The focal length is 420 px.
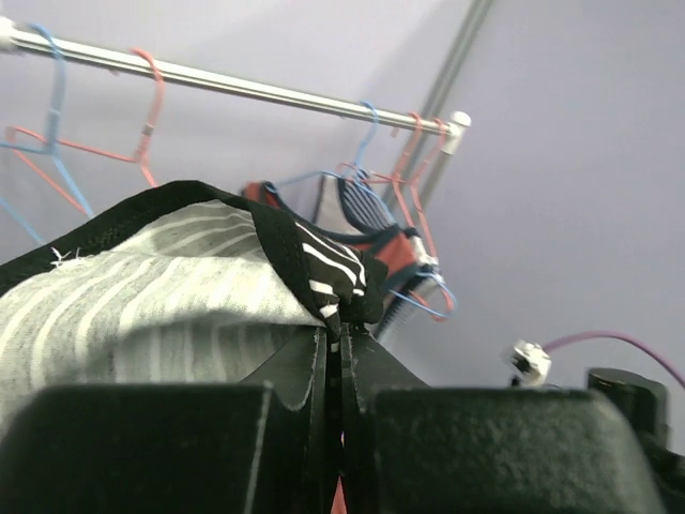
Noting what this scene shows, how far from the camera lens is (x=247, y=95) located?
0.448 m

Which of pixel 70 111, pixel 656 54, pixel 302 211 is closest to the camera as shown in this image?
pixel 70 111

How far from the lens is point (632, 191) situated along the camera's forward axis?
0.665m

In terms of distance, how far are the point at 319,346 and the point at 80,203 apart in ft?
2.128

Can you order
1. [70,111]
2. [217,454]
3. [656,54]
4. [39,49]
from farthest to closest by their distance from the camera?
[656,54] > [70,111] > [39,49] > [217,454]

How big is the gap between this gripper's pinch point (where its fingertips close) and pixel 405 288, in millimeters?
419

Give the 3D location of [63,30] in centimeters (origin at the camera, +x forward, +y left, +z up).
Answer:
(49.2, 33.4, 27.4)

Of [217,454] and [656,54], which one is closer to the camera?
[217,454]

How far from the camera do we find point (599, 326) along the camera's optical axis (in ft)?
2.327

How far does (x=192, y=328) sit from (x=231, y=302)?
0.015 metres

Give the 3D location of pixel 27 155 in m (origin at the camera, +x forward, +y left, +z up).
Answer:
(0.535, 0.411, 0.136)

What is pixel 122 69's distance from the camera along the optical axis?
37.2cm

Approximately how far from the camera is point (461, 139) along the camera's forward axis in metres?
0.881

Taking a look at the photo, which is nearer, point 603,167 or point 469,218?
point 603,167

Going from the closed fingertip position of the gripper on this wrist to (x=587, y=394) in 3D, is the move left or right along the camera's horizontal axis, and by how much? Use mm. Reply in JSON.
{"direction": "right", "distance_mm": 22}

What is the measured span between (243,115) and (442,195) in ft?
1.522

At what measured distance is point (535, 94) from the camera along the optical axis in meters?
0.766

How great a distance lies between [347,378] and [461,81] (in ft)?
3.019

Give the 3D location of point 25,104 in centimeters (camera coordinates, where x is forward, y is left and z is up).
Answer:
(50.1, 38.7, 19.0)

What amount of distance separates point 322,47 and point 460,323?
61.1cm

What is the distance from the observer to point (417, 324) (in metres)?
0.992

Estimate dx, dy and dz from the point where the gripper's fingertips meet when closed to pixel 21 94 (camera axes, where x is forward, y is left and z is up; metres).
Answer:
(0.343, 0.382, 0.217)

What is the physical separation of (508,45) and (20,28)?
2.549ft

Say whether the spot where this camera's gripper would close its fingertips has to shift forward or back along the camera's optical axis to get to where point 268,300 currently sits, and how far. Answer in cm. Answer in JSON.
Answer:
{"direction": "back", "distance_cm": 3.5}

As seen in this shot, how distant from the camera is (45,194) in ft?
1.895

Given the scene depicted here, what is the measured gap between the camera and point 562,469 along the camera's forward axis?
0.099ft

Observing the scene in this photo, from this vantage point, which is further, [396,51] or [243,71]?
[396,51]
